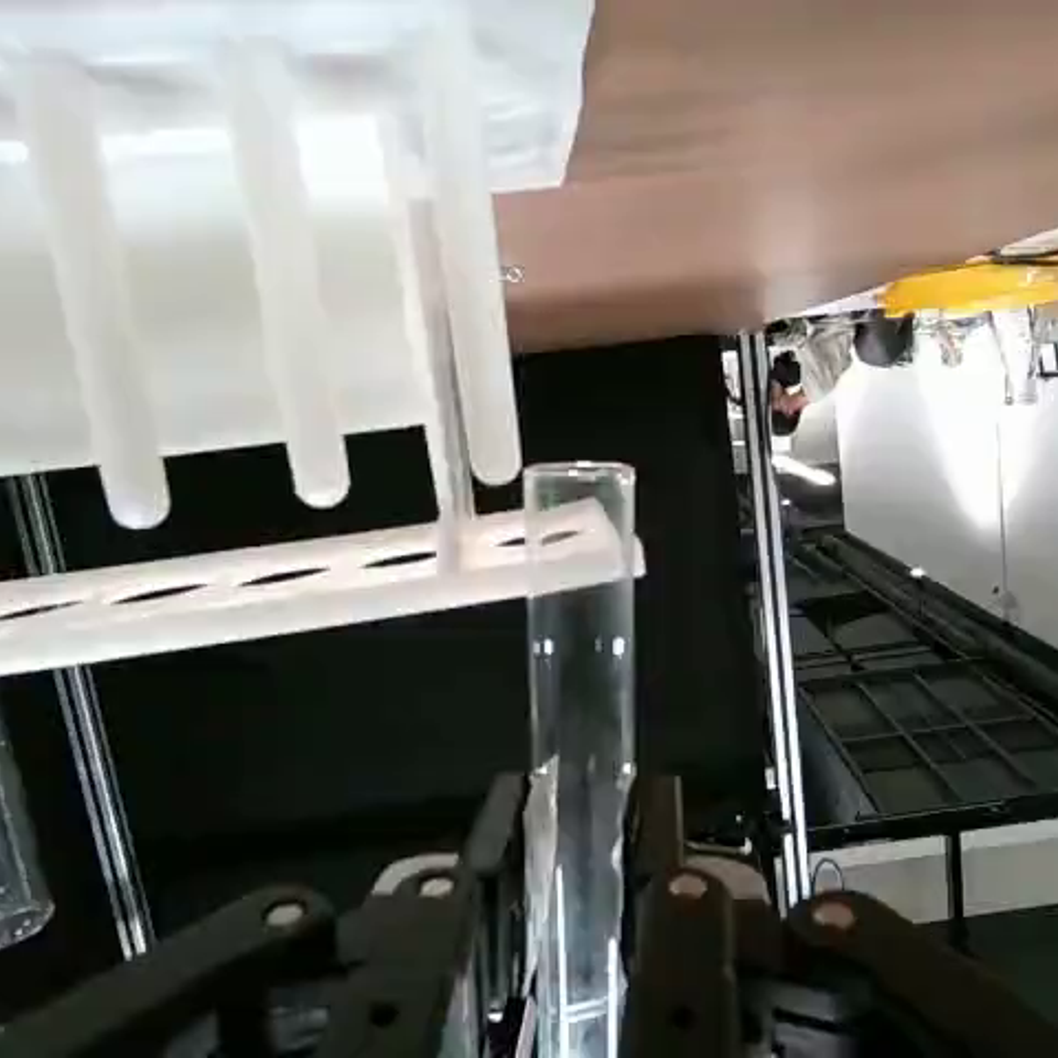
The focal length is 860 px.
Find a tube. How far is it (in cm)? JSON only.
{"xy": [578, 629], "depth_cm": 13.7}
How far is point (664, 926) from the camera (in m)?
0.10
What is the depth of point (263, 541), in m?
1.37
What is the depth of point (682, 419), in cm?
140.6
